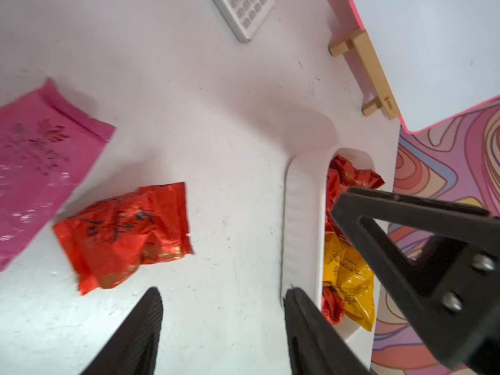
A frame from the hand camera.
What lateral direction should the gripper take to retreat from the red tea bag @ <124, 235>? right
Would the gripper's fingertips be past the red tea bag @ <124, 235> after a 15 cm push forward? yes
